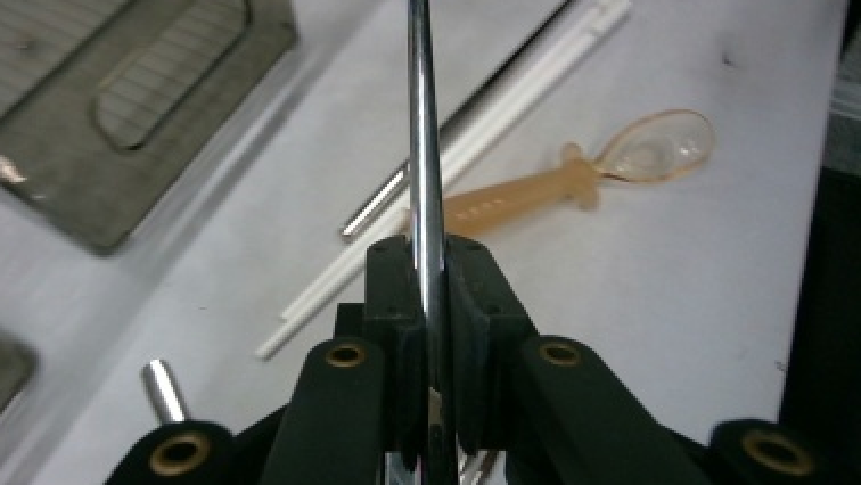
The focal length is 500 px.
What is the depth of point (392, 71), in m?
0.244
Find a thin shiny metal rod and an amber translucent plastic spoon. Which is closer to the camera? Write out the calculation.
Thin shiny metal rod: at (440, 483), depth: about 7.8 cm
Amber translucent plastic spoon: at (661, 144), depth: about 21.6 cm
Depths: 7.8 < 21.6
Closer to the camera: thin shiny metal rod
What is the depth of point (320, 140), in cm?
22.7
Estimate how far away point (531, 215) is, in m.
0.204
